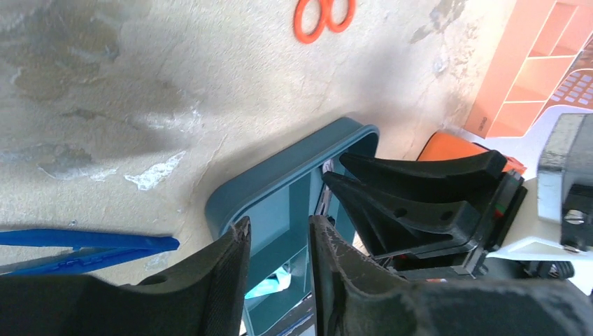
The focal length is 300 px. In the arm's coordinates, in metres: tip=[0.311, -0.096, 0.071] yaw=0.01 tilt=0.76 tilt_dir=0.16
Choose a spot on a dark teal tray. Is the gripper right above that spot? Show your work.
Dark teal tray: at (268, 189)
Where the gripper would land: (218, 162)
Error right in the picture ≈ 0.017 m
Error up in the picture ≈ -0.015 m
Picture right, in the arm's axes = (cos(yaw), sin(yaw)) = (cos(0.01), sin(0.01)) = (1.000, 0.010)
Picture up, in the arm's axes = (-sin(yaw), cos(yaw)) = (-0.010, 1.000)
Move = error right × picture right + error up × picture up = 0.017 × (1.000, 0.010) + (-0.015) × (-0.010, 1.000) = (0.017, -0.015) m
New position = tip + move = (0.311, -0.096) + (0.017, -0.015) = (0.328, -0.111) m
Length of the move = √(0.017² + (-0.015)²) = 0.023 m
Lined up (within 0.02 m)? 0.023 ≥ 0.02, so no
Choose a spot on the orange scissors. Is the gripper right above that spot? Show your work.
Orange scissors: at (308, 38)
Where the gripper would land: (218, 162)
Error right in the picture ≈ 0.069 m
Error up in the picture ≈ 0.058 m
Picture right, in the arm's axes = (cos(yaw), sin(yaw)) = (cos(0.01), sin(0.01)) = (1.000, 0.010)
Picture up, in the arm's axes = (-sin(yaw), cos(yaw)) = (-0.010, 1.000)
Move = error right × picture right + error up × picture up = 0.069 × (1.000, 0.010) + 0.058 × (-0.010, 1.000) = (0.068, 0.059) m
New position = tip + move = (0.311, -0.096) + (0.068, 0.059) = (0.379, -0.037) m
Length of the move = √(0.068² + 0.059²) = 0.090 m
Lined up (within 0.02 m)? 0.090 ≥ 0.02, so no
